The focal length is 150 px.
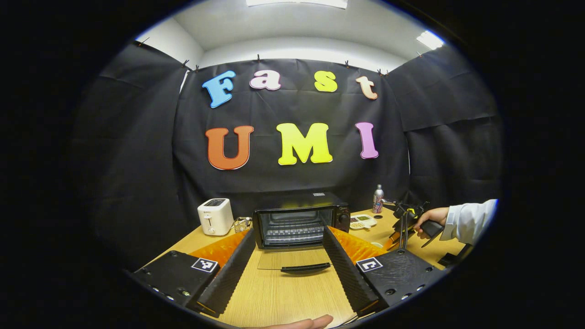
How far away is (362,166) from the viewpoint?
873mm

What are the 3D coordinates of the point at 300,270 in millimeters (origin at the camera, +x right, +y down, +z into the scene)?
(25, 300, 283)

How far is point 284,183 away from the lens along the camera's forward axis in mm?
834

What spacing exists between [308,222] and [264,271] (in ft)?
1.046

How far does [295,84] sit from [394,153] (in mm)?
940

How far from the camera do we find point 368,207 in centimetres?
86.9

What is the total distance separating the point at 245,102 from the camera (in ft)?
2.750

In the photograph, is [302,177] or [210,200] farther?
[302,177]

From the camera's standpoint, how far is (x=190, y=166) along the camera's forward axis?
0.783m

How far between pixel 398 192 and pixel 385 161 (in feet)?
1.036

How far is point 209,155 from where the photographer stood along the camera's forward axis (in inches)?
31.45

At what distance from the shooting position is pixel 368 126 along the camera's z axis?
878 mm

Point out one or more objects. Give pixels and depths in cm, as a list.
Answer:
- white toaster (215, 216): 50.9 cm
- black electric oven (299, 220): 61.7 cm
- door handle (305, 268): 28.5 cm

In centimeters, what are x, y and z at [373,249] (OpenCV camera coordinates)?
(6.3, 7.1, 8.1)

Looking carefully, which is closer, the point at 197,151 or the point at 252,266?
the point at 252,266

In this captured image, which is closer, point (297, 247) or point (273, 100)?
point (297, 247)

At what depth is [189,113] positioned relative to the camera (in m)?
0.778

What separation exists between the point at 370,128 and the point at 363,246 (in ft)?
3.307
